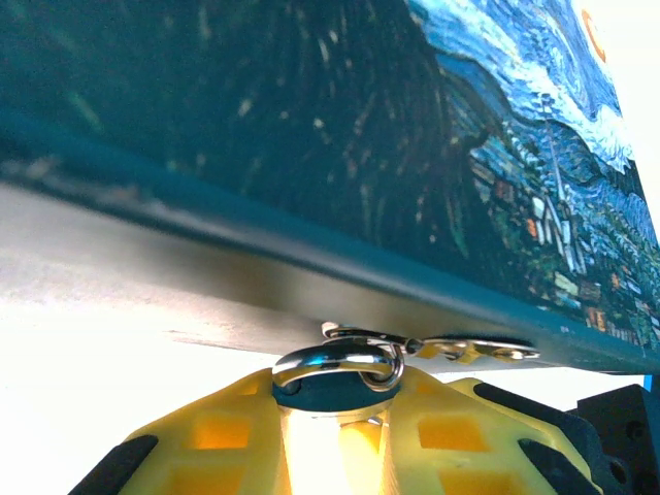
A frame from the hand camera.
[request] distance from camera to pixel column 386, row 409? [m] Leave out the unit.
[reply] 0.079
[request] How far back from the lens is pixel column 201, row 480? [m] Leave out the unit.
[reply] 0.058
[request] distance from camera to pixel column 390, row 384? [m] Leave out the unit.
[reply] 0.080
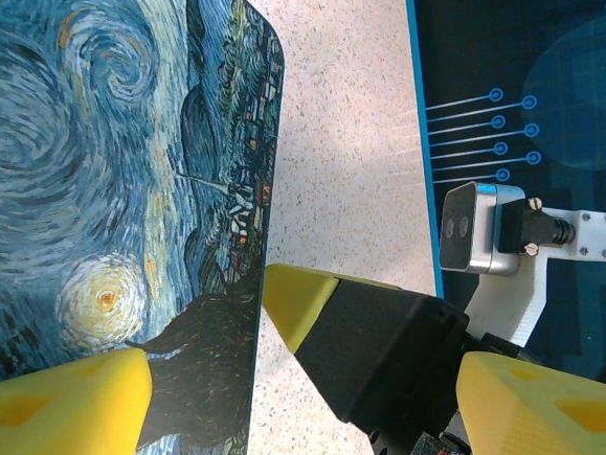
[request] distance from camera to pixel column 494, row 204? [m] Leave out the unit.
[reply] 0.178
[request] How far back from the lens is pixel column 89, row 392? [m] Leave out the unit.
[reply] 0.070
[request] distance from camera to pixel column 181, row 309? [m] Leave out the unit.
[reply] 0.118
